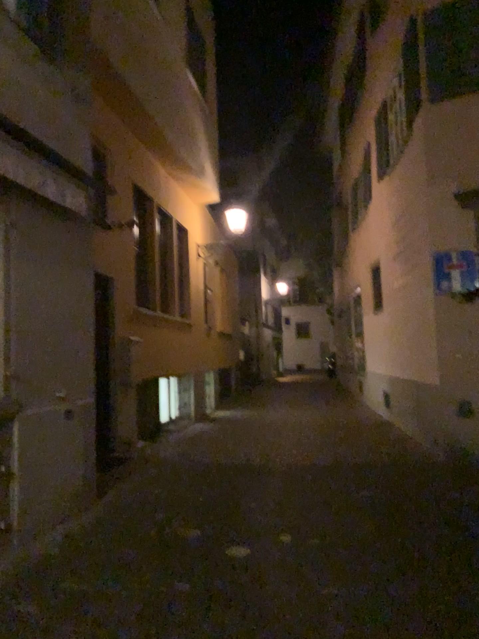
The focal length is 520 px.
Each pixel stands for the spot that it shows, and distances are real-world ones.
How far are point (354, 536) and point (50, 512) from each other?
245 centimetres

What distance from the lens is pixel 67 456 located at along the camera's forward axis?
464 centimetres

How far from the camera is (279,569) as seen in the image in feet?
11.6

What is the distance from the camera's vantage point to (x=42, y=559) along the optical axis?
12.0 feet

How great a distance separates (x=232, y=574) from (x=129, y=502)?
1767 mm

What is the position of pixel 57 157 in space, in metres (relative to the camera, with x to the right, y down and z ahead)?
(-1.54, -1.32, 4.45)

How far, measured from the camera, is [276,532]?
421 cm

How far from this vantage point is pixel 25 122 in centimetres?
429

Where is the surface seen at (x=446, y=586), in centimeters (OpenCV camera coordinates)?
(128, 169, 323)

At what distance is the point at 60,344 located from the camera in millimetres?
4684

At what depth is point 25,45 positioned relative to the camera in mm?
4328

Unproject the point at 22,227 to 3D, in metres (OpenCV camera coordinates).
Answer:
(-1.73, -0.68, 4.20)

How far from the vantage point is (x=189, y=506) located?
484 cm

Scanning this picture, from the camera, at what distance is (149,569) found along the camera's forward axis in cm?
353
